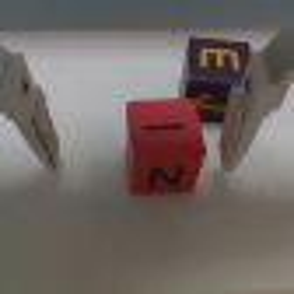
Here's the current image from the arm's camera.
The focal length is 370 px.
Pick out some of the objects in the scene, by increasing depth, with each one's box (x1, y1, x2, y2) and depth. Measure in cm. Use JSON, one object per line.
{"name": "red letter cube", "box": [126, 98, 206, 196], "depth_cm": 15.7}
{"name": "purple letter cube", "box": [182, 38, 252, 122], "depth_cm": 19.3}

